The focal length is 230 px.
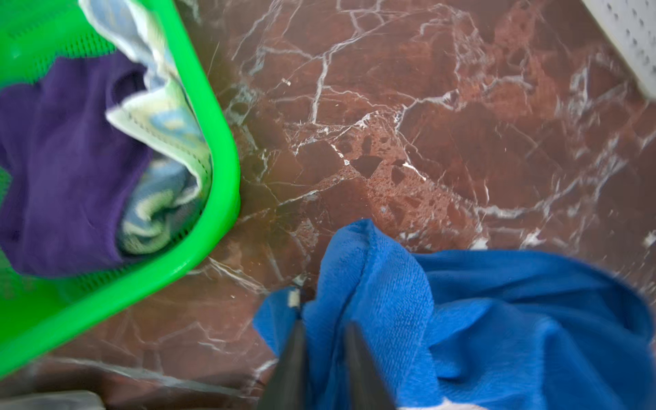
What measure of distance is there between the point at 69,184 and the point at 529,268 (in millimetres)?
368

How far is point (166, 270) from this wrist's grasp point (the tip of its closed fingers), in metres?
0.10

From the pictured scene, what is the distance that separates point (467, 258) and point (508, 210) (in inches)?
2.50

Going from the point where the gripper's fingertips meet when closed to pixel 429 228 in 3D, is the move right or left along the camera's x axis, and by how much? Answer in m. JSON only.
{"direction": "right", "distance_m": 0.101}

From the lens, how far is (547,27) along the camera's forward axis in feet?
0.85

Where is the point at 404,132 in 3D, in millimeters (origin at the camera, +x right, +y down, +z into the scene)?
(82, -70, 244)

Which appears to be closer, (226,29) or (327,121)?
(327,121)

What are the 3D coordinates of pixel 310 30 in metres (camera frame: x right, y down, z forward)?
(-0.019, -0.191, 0.272)

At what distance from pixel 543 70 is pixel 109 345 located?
1.692ft

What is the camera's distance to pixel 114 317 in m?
0.22

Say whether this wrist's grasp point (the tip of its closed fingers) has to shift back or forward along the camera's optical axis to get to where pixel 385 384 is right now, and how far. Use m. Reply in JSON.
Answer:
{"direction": "back", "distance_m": 0.031}

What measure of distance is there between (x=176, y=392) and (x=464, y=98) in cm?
39.2

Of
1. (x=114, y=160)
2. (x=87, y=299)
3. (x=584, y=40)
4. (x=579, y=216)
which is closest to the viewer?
(x=87, y=299)

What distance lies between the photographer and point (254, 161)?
0.25 m

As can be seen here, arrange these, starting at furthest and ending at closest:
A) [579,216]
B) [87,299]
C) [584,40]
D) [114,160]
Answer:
[584,40], [579,216], [114,160], [87,299]

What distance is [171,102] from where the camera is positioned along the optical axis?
19.0cm

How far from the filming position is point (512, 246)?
0.718 ft

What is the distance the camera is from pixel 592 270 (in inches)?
7.72

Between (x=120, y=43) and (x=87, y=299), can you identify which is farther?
(x=120, y=43)

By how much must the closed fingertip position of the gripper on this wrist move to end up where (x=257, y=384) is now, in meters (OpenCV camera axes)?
(-0.062, 0.102, 0.114)

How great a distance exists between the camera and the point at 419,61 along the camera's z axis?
0.26 meters

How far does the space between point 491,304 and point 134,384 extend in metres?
0.31

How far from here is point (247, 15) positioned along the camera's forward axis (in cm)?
28.0

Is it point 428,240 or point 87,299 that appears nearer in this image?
point 87,299

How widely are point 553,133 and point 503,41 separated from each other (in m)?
0.11

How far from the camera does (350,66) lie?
0.26 m

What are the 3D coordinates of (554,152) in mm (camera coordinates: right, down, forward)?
(230, -49, 233)
